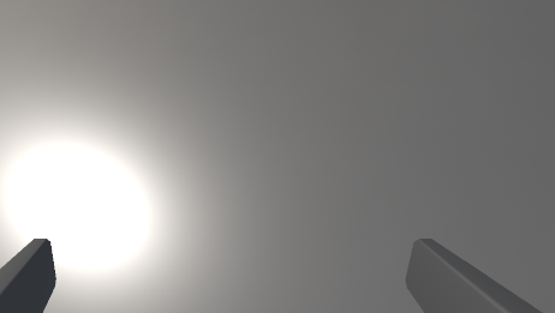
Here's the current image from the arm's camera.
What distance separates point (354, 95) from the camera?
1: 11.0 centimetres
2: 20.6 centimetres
2: 20.6 centimetres
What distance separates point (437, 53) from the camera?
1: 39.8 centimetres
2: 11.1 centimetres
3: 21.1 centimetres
3: 21.1 centimetres
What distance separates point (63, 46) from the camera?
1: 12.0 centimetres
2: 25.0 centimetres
2: 25.0 centimetres
